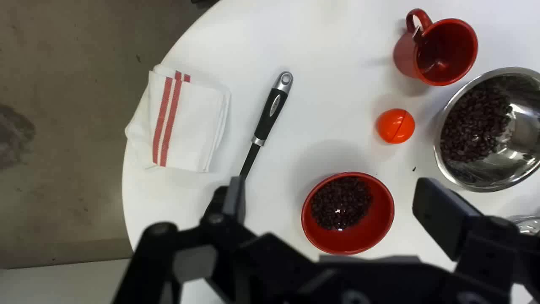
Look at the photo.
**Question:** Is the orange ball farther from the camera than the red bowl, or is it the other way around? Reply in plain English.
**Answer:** The red bowl.

